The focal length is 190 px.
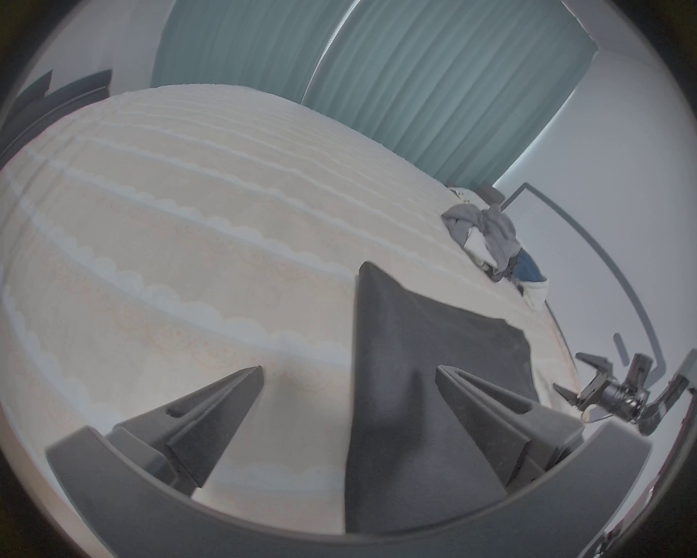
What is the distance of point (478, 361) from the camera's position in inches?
6.37

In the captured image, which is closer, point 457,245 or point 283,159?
point 283,159

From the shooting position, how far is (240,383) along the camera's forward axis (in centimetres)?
7.0

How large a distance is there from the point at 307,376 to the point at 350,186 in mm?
295

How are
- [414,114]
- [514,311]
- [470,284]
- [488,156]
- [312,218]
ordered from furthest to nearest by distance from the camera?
[488,156] → [414,114] → [514,311] → [470,284] → [312,218]

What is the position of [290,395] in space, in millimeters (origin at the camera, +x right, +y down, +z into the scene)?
(-32, 65, 92)

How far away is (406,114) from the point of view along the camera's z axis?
1054mm

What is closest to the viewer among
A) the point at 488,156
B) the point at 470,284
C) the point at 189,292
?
the point at 189,292

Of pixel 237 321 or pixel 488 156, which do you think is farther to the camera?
pixel 488 156

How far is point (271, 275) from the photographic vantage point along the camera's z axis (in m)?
0.134

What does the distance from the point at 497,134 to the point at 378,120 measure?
0.970 meters

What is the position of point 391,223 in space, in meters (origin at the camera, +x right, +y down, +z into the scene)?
(0.069, -0.087, 0.285)

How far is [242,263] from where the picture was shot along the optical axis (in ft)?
0.416

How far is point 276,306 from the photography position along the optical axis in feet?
0.398

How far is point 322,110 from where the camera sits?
42.49 inches

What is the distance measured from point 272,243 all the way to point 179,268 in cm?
7.4

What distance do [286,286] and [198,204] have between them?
116mm

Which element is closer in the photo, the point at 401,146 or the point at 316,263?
the point at 316,263

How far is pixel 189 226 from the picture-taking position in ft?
0.393

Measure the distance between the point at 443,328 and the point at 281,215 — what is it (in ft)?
0.635

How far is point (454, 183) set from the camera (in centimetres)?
142.9

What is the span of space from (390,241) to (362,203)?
8.2 cm

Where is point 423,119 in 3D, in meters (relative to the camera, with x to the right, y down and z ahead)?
(0.555, -1.170, 1.057)
